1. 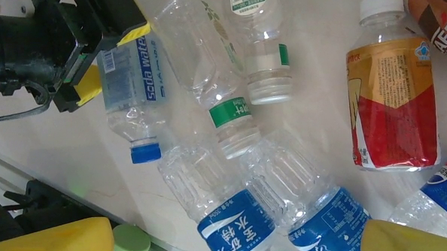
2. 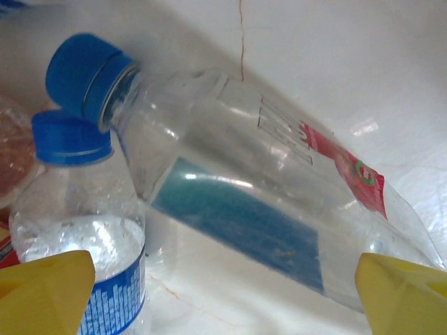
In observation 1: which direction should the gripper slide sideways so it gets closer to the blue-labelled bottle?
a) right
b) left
b
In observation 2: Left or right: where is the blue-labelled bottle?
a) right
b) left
b
